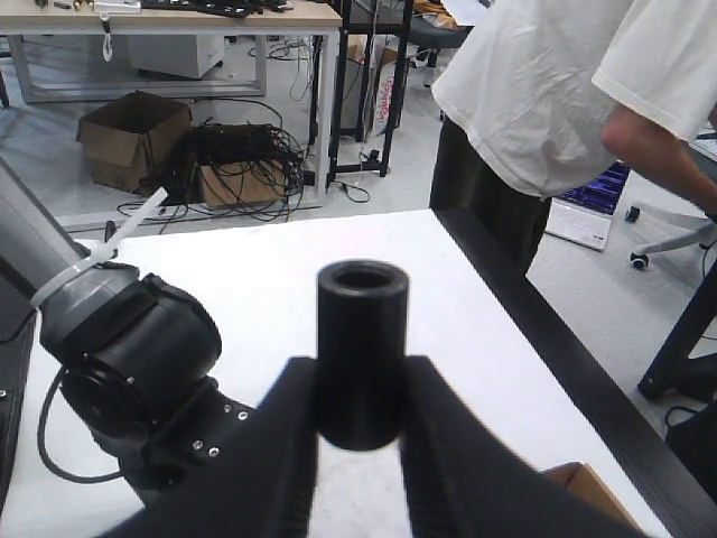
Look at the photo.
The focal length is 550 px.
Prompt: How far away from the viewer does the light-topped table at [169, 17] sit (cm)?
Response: 160.6

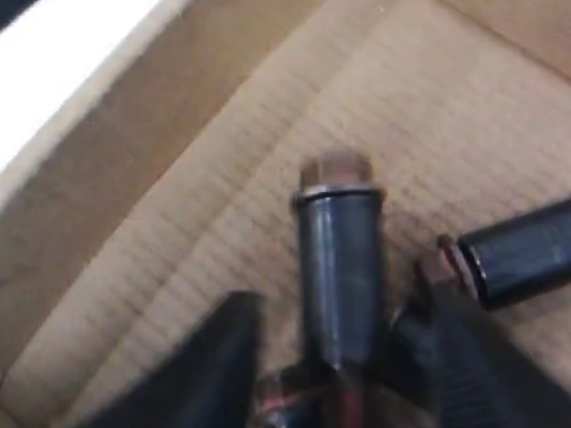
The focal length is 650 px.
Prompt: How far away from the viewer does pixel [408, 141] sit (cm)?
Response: 16.9

